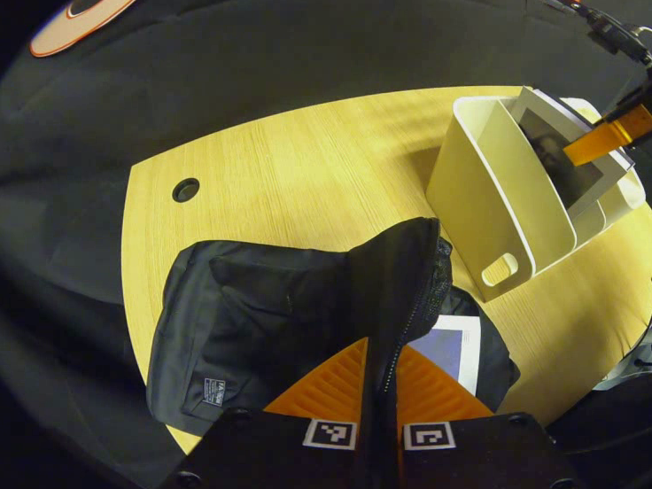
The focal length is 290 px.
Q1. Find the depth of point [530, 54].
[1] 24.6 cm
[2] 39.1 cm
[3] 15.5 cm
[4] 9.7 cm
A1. [2]

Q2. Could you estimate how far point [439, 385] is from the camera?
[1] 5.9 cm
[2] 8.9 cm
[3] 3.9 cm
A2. [2]

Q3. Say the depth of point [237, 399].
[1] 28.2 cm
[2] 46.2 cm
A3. [1]

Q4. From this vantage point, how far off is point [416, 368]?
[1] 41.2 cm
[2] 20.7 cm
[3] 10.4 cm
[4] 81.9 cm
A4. [3]

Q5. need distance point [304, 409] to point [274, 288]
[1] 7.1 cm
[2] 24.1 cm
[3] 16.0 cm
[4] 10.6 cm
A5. [2]

